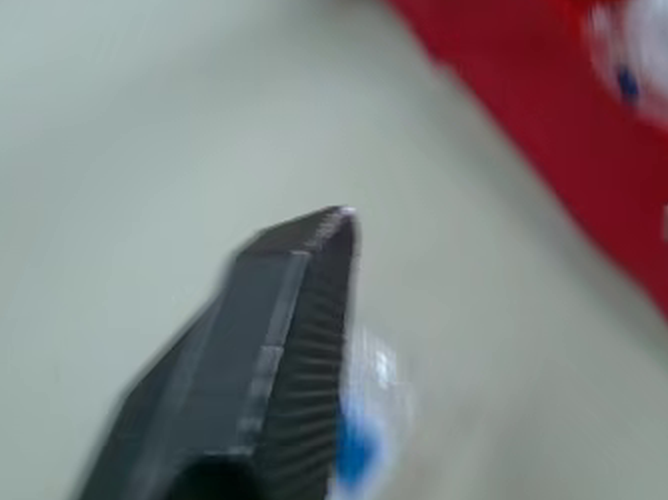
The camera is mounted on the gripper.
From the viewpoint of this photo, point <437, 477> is 15.1 cm away.
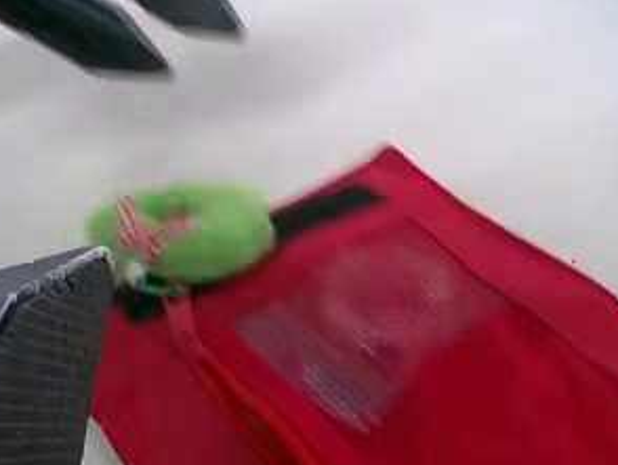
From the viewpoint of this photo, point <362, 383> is 28.7 cm away.
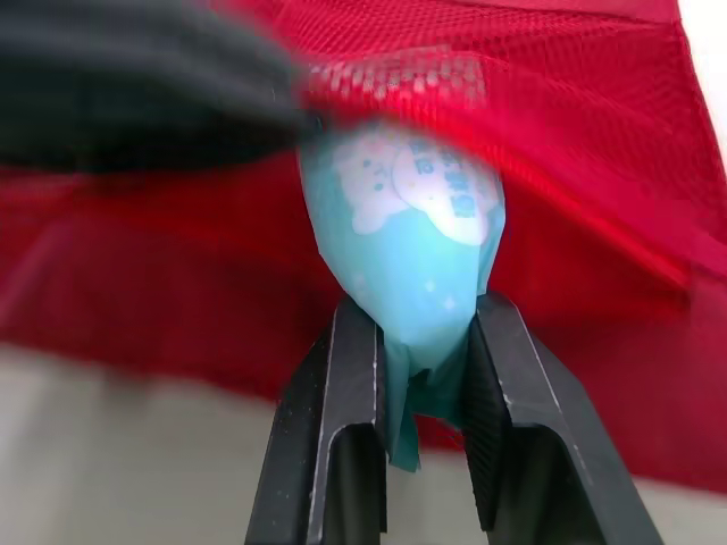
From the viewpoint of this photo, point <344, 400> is 6.0 cm away.
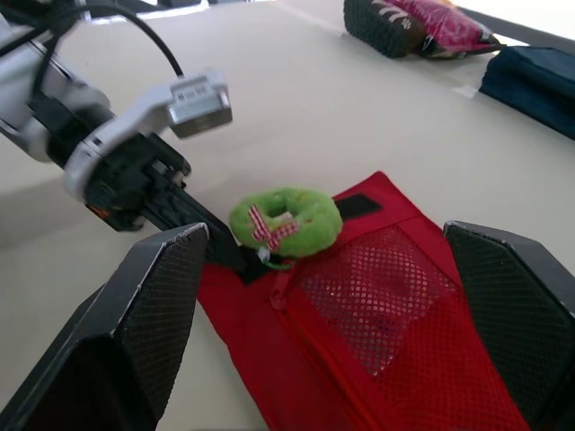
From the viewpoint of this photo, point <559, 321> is 6.0 cm away.
